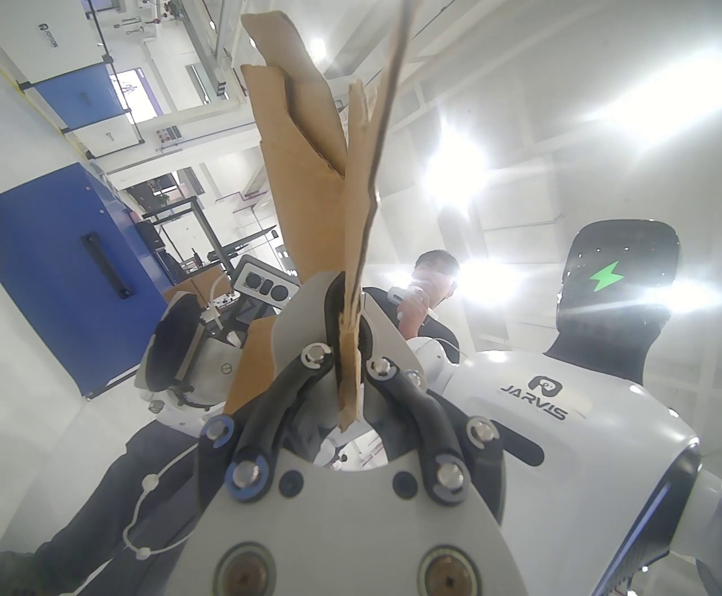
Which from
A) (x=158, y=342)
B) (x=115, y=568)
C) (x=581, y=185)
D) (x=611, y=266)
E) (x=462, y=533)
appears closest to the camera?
(x=462, y=533)

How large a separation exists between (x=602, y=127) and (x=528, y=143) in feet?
3.160

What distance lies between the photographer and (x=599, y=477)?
9.23 inches

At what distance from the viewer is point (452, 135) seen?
4752mm

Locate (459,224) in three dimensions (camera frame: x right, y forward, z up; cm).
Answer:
(214.9, 530.5, 143.7)

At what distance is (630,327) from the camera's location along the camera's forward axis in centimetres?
37.5

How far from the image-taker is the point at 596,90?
306.7 cm

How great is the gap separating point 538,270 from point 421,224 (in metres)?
2.374

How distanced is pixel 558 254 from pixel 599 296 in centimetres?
491.5

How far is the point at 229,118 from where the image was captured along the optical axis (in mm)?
5076

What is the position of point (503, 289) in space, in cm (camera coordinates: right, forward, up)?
(298.5, 522.5, 16.5)

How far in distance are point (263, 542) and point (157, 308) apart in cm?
65.2

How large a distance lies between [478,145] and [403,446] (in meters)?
5.617

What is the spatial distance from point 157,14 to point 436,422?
25.236ft

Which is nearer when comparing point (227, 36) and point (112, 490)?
point (112, 490)

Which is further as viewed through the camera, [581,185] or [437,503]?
[581,185]

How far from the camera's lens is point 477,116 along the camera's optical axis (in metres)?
4.354

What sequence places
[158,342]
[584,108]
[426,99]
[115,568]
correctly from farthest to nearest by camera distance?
[426,99] > [584,108] > [115,568] > [158,342]

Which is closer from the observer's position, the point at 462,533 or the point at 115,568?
the point at 462,533

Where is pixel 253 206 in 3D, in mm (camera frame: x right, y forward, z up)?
(-2648, 7307, 2490)

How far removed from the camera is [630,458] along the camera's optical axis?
23.0 cm

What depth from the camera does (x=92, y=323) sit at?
48.8cm

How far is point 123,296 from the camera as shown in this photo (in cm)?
52.2
